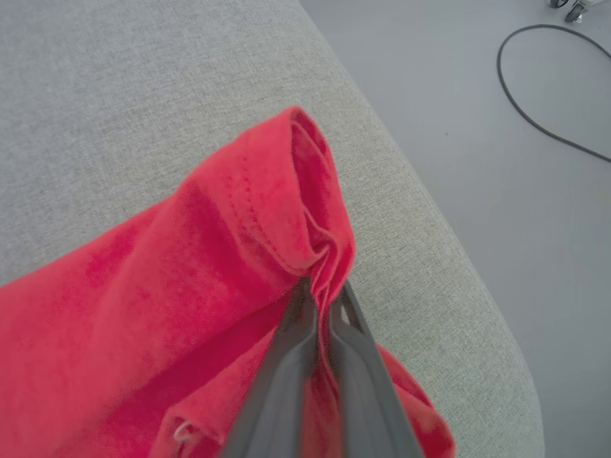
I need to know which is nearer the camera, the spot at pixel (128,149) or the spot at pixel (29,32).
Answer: Comparing how far the spot at pixel (128,149) and the spot at pixel (29,32) are from the camera, the nearer is the spot at pixel (128,149).
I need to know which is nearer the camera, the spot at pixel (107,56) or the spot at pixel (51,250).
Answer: Comparing how far the spot at pixel (107,56) and the spot at pixel (51,250) are from the camera, the nearer is the spot at pixel (51,250).
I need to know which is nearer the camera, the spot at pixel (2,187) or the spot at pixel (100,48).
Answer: Comparing how far the spot at pixel (2,187) and the spot at pixel (100,48) are from the camera, the nearer is the spot at pixel (2,187).
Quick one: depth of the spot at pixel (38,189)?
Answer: The range from the camera to the spot at pixel (38,189) is 18.1 centimetres.
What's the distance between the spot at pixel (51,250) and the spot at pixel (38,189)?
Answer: Going straight from the spot at pixel (51,250) to the spot at pixel (38,189) covers 3.7 centimetres.
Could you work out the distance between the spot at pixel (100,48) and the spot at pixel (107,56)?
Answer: The estimated distance from the spot at pixel (107,56) to the spot at pixel (100,48) is 1.0 centimetres.
